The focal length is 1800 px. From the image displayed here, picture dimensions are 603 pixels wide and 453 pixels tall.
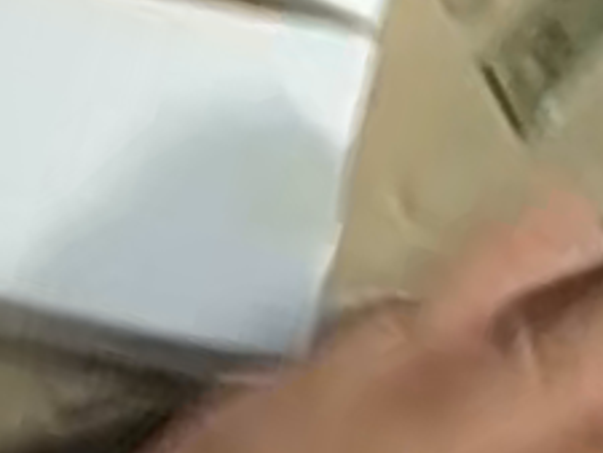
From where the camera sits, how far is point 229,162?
1.106 ft

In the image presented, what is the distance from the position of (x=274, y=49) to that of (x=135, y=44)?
2.7cm

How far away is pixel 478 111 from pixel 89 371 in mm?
97

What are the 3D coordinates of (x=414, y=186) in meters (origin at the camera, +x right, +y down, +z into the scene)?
(0.022, -0.008, 0.363)

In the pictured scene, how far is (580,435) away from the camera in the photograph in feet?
0.85

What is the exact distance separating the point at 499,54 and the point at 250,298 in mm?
87

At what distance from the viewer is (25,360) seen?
343 mm

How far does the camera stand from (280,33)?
0.35 m

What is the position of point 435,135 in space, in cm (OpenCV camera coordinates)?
(2.7, -1.9, 36.9)

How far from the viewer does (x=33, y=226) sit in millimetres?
332

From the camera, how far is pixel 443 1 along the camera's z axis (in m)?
0.38

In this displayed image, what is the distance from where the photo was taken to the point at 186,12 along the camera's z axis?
35.4cm

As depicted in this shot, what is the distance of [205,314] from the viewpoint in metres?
0.33

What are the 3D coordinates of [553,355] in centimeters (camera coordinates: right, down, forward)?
(3.7, 1.9, 26.7)

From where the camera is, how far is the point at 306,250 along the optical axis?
33.6cm

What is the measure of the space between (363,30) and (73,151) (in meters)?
0.06
